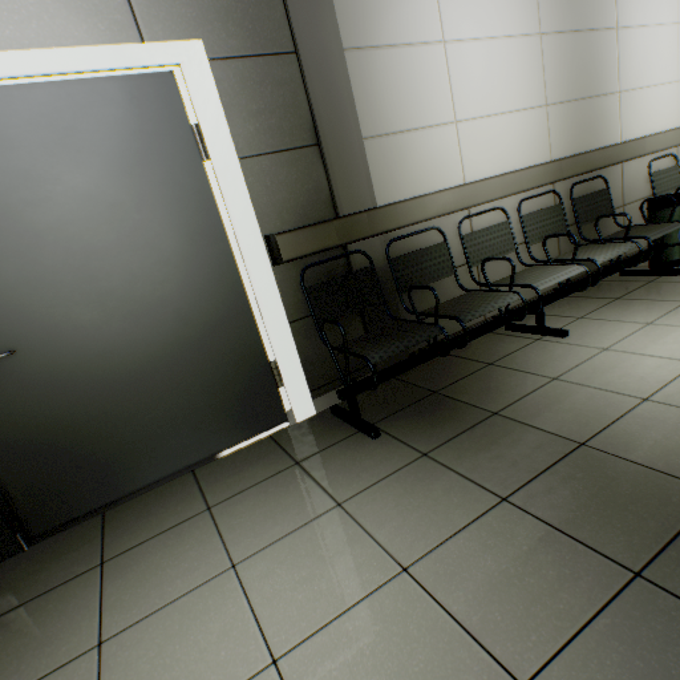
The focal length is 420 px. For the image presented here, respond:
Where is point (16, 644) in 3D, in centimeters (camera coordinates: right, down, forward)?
(-122, 116, 158)

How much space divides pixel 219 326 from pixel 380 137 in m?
1.62

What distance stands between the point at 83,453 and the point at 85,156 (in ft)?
4.92

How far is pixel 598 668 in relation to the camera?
100 cm

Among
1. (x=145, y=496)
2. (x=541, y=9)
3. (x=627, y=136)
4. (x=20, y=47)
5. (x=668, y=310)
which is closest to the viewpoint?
(x=20, y=47)

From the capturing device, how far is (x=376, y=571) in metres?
1.46

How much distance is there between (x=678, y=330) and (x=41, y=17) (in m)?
3.81

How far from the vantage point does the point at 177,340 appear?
7.95 feet

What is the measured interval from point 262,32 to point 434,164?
4.43 feet

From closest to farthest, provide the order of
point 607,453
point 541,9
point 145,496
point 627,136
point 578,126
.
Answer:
point 607,453
point 145,496
point 541,9
point 578,126
point 627,136

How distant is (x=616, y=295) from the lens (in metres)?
3.59

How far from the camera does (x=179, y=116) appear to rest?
2304 millimetres

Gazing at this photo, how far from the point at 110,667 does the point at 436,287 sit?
282 centimetres

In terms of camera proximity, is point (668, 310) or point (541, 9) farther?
point (541, 9)

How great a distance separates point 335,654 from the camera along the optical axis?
121cm

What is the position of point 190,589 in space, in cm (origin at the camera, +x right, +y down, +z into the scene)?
(-58, 98, 162)

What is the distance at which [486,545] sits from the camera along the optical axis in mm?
1448

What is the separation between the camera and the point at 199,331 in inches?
97.3

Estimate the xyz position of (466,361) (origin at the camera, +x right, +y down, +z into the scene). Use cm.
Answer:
(93, 17, 306)

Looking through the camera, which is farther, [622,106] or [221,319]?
[622,106]

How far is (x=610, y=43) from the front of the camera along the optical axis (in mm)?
3791

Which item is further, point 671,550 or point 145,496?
point 145,496

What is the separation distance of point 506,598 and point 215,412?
6.11 feet
